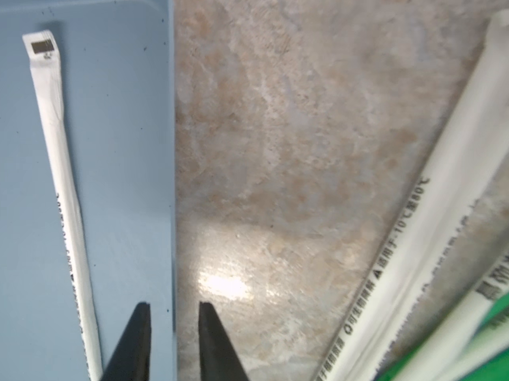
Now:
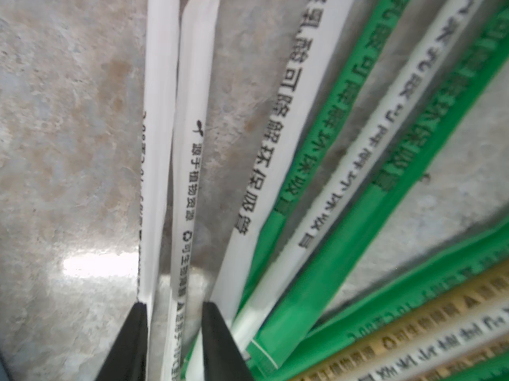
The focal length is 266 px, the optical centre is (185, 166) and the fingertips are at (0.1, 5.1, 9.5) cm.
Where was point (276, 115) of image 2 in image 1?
out of view
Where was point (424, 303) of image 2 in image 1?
out of view
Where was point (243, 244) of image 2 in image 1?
[483, 308]
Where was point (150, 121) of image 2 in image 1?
[433, 187]
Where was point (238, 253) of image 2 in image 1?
[471, 314]
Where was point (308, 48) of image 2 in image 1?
out of view
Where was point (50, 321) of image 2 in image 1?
[241, 323]
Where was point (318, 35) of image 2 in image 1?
out of view
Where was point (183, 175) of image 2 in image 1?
[441, 237]
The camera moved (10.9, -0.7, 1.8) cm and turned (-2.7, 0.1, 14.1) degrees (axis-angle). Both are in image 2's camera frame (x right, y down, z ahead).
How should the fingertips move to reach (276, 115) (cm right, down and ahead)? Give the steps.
In image 1: out of view, so can't triangulate
Depth by eye ≈ 8.3 cm
Right of the camera = (x - centre x) × depth / focal length = (276 - 185) × 8.3 / 266 = 2.8 cm
Down from the camera = (y - centre y) × depth / focal length = (115 - 166) × 8.3 / 266 = -1.6 cm
Offset = (right, down, depth) - fingertips = (2.8, -1.6, 8.3) - (0.1, 5.1, 9.5) = (2.7, -6.7, -1.2) cm
Would closing now pinch that exact spot? no
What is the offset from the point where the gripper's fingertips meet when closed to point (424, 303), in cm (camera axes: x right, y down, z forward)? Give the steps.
In image 1: out of view, so can't triangulate
Depth by eye ≈ 9.5 cm
Right of the camera ≈ 8.7 cm
Down from the camera ≈ 4.6 cm
Offset = (right, down, depth) - fingertips = (8.7, 4.6, 9.5) - (0.1, 5.1, 9.5) = (8.6, -0.5, 0.0) cm
Would closing now pinch that exact spot? no
